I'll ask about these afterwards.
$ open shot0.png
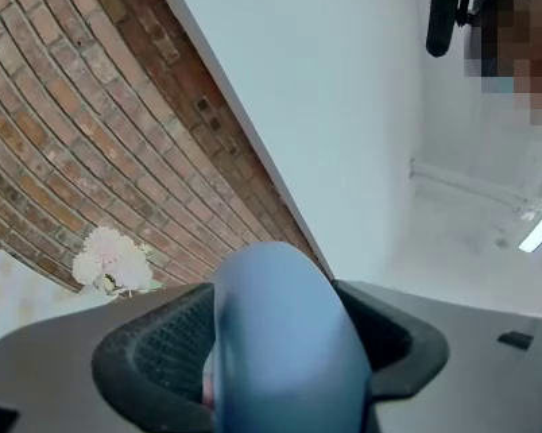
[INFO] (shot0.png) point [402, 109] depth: 1.25 m.
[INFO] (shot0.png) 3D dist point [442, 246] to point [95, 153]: 3.76 m.
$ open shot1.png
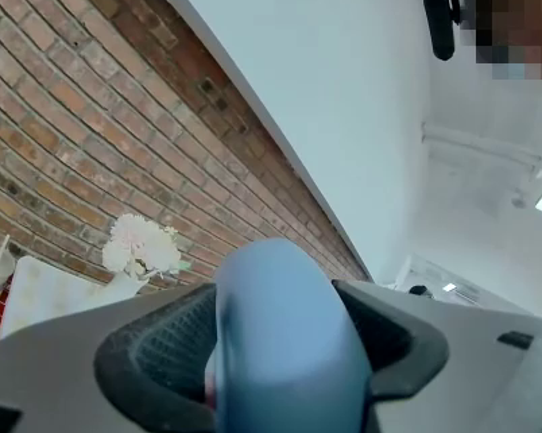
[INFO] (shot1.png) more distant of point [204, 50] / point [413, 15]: Point [413, 15].
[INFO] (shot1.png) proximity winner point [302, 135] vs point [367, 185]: Point [302, 135].
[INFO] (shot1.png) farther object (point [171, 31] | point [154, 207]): Point [154, 207].
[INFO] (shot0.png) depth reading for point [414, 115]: 1.47 m.
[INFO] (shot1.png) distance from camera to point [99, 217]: 0.55 m.
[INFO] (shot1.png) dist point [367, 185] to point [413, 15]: 1.35 m.
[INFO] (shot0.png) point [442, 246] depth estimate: 2.53 m.
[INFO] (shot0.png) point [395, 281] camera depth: 3.12 m.
